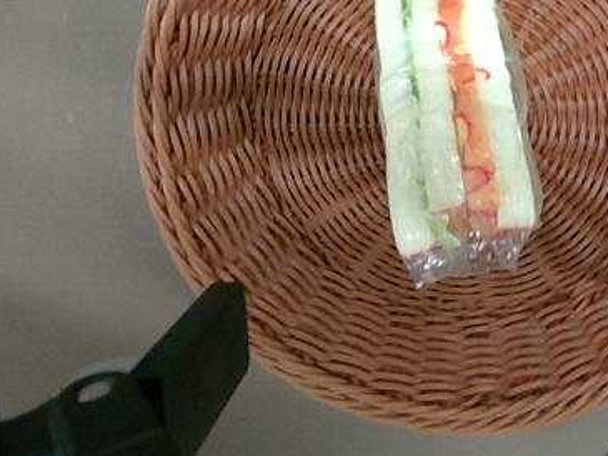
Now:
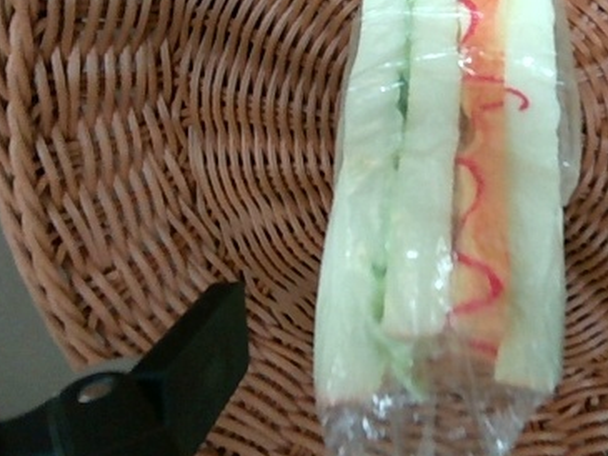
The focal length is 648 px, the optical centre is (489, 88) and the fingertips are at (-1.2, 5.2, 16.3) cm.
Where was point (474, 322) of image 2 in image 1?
[480, 197]
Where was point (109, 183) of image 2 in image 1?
[225, 203]
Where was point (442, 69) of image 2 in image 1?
[434, 65]
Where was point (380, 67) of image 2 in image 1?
[397, 72]
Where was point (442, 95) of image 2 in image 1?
[437, 80]
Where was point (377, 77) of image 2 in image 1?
[396, 78]
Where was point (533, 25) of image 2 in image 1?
[485, 29]
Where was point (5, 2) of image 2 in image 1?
[144, 86]
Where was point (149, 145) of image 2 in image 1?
[244, 173]
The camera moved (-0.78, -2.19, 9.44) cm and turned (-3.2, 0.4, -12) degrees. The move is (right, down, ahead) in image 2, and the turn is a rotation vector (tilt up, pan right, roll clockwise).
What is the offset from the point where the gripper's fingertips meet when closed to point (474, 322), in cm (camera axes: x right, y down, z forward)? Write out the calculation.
Match in image 1: (480, 197)
Lens distortion: small
Without the rotation = (480, 197) rotated by (3.2, -0.4, 12) degrees = (457, 156)
Parallax in y = 156 - 322 = -166 px
Pixels from centre = 156 - 88 = 68 px
Depth = (focal length * move down - pixels from centre * move ahead) / parallax = (648 * (-2.19) - 68 * 9.44) / (-166) = (-1419.12 - 641.92) / (-166) = -2061.04 / (-166) = 12.4 cm
Right of the camera = (x - centre x) * depth / focal length = (474 - 489) * 12.4 / 648 = -0.3 cm
Down from the camera = (y - centre y) * depth / focal length = (322 - 88) * 12.4 / 648 = 4.5 cm
Offset = (right, down, depth) - fingertips = (-0.3, 4.5, 12.4) - (-1.2, 5.2, 16.3) = (0.9, -0.7, -3.9) cm
Between the fingers? maybe
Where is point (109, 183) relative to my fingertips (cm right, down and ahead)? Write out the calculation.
Match in image 1: (225, 203)
Lens distortion: small
Without the rotation = (225, 203) rotated by (3.2, -0.4, 12) degrees = (207, 109)
Parallax in x = 207 - 109 = 98 px
Pixels from centre = 207 - 489 = -282 px
Depth = (focal length * move right - pixels from centre * move ahead) / parallax = (648 * (-0.78) - (-282) * 9.44) / 98 = (-505.44 - (-2662.08)) / 98 = 2156.64 / 98 = 22.0 cm
Right of the camera = (x - centre x) * depth / focal length = (109 - 489) * 22.0 / 648 = -12.9 cm
Down from the camera = (y - centre y) * depth / focal length = (183 - 88) * 22.0 / 648 = 3.2 cm
Offset = (right, down, depth) - fingertips = (-12.9, 3.2, 22.0) - (-1.2, 5.2, 16.3) = (-11.7, -2.0, 5.7) cm
Between the fingers? no
